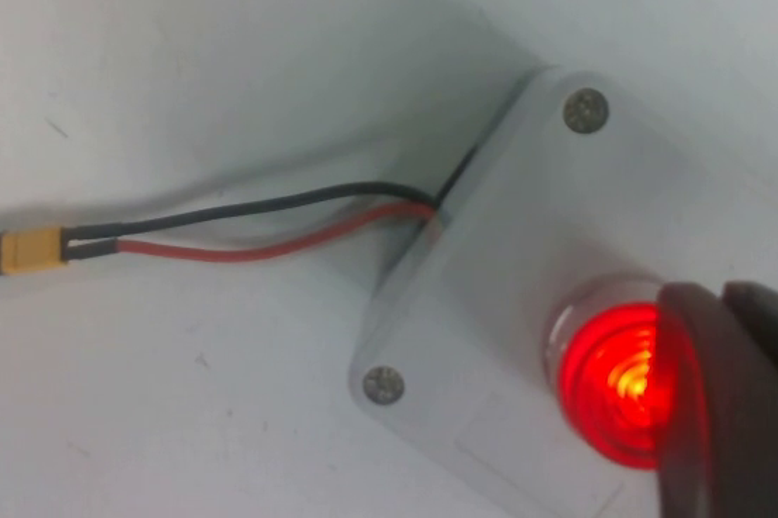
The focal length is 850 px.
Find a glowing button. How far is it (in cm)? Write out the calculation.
Pixel: (608, 383)
Edge pixels: (615, 306), (615, 462)
Size in the image = 462 − 306 = 156 px
Actual size ≈ 2.5 cm
Depth = focal length × actual size ÷ size in the image = 850 × 2.5 ÷ 156 = 13.6 cm
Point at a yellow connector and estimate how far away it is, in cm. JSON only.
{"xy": [31, 251], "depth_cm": 21.7}
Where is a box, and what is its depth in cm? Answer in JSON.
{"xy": [502, 251], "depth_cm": 14.2}
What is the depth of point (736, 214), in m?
0.138
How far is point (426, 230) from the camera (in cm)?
17.9
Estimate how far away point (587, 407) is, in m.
0.133
